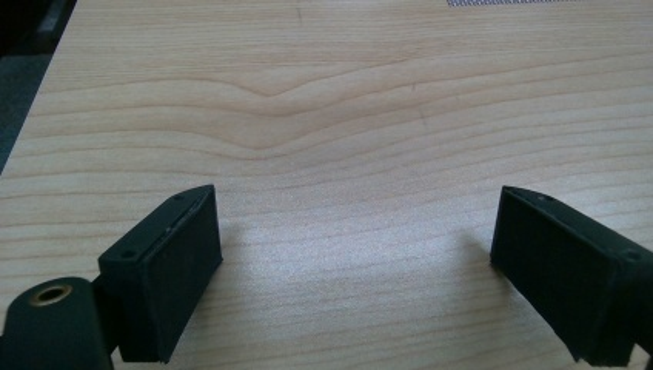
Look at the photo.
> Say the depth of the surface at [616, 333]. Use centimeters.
6.0 cm.
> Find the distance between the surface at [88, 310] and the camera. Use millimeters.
53 mm.
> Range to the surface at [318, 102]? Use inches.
5.1 in.
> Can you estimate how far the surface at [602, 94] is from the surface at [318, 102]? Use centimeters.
11.4 cm.
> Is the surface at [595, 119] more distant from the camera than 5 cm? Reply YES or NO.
YES.
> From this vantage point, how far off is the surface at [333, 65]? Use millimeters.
140 mm.
